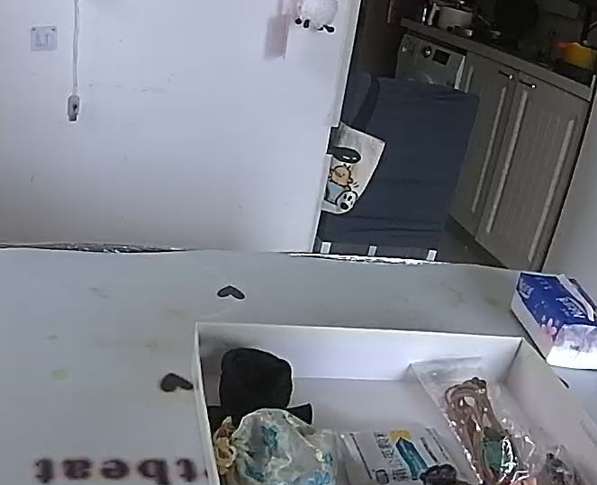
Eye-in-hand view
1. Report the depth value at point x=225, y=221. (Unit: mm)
1612mm.
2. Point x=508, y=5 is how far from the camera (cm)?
308.6cm.
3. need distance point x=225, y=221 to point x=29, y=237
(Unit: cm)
46.7cm.
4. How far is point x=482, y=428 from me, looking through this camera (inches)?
20.3in.
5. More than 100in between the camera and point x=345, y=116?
Nope.
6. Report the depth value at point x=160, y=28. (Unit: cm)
137.1cm.
